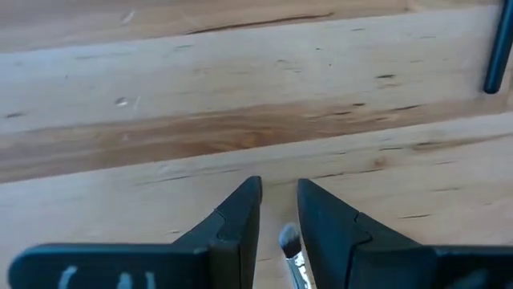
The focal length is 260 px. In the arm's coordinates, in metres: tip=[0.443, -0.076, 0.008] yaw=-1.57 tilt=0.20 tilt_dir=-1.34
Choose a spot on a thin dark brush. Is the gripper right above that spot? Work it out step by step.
Thin dark brush: pixel (289, 239)
Spot straight below the gripper: (280, 189)
Gap right in the image ≈ 0.004 m
Gap up in the image ≈ -0.024 m
Image right, in the arm's axes = (cos(yaw), sin(yaw)) = (cos(-1.57), sin(-1.57)) = (0.001, -1.000)
Image up, in the arm's axes = (-sin(yaw), cos(yaw)) = (1.000, 0.001)
Move = gap right · image right + gap up · image up = 0.004 · (0.001, -1.000) + (-0.024) · (1.000, 0.001) = (-0.024, -0.004) m
New position = tip + move = (0.443, -0.076) + (-0.024, -0.004) = (0.419, -0.080) m
Distance to move = √((-0.024)² + (-0.004)²) = 0.024 m
Lined up (within 0.02 m)? 0.024 ≥ 0.02, so no
